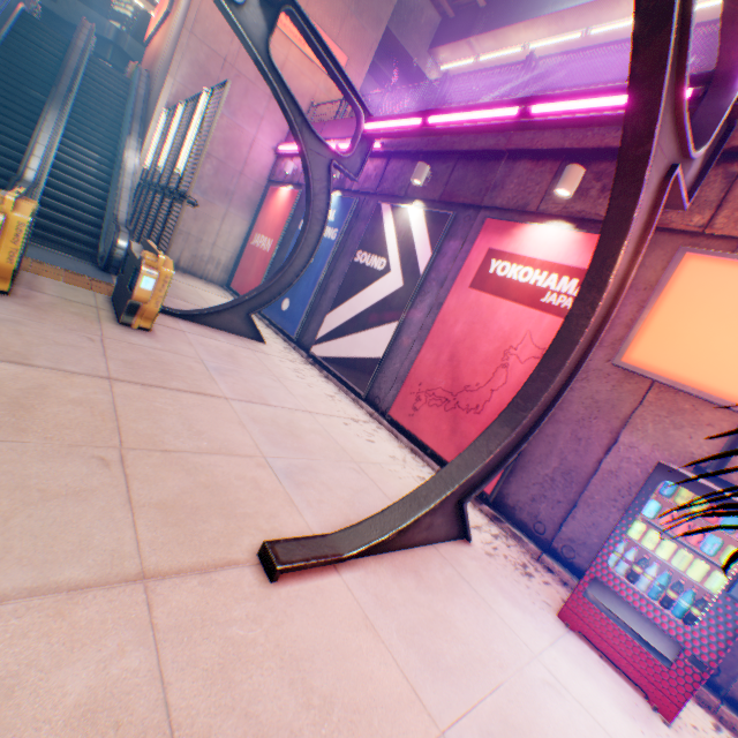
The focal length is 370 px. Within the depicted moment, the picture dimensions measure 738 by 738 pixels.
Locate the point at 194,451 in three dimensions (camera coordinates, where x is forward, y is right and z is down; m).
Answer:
(3.90, -1.85, 0.87)

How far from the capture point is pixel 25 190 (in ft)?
19.6

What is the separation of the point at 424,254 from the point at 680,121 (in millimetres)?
4779

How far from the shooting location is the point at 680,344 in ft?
14.6

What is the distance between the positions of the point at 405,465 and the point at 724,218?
5463 millimetres

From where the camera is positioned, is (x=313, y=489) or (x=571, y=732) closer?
(x=571, y=732)

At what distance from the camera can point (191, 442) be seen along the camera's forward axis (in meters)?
4.04

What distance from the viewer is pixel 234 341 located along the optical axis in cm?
867

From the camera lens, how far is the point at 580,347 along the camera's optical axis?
14.7 feet

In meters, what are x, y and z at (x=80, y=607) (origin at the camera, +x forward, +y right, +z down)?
(2.05, -1.61, 1.33)

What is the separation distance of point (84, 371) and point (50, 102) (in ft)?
36.9

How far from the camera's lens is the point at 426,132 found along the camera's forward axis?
24.5ft

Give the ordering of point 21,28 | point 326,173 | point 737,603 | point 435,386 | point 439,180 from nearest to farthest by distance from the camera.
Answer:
point 737,603, point 435,386, point 439,180, point 326,173, point 21,28

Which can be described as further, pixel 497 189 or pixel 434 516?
pixel 497 189

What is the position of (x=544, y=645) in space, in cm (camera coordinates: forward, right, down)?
(355, 169, 265)

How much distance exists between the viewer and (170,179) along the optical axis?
9.32m

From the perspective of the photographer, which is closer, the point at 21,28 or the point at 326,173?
the point at 326,173

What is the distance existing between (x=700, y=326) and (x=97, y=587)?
6.21 m

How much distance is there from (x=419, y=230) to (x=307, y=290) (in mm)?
4145

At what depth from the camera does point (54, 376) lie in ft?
13.2

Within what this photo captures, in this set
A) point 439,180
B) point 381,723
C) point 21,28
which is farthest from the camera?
point 21,28

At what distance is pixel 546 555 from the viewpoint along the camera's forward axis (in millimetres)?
5152

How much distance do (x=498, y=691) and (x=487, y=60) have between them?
2135cm
